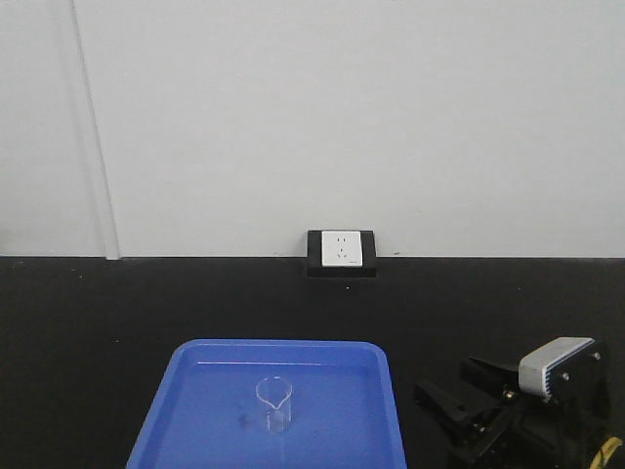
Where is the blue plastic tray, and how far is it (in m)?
(211, 391), 0.725 m
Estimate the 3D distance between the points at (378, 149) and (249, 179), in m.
0.275
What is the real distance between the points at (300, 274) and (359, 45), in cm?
46.5
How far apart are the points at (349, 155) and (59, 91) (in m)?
0.584
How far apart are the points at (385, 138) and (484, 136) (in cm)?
20.7
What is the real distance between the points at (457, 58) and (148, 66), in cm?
59.2
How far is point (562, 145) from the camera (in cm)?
99.0
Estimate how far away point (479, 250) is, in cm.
109.5
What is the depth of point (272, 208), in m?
1.050
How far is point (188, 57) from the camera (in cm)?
91.9
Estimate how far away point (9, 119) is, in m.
0.963
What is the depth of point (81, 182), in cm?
102.1
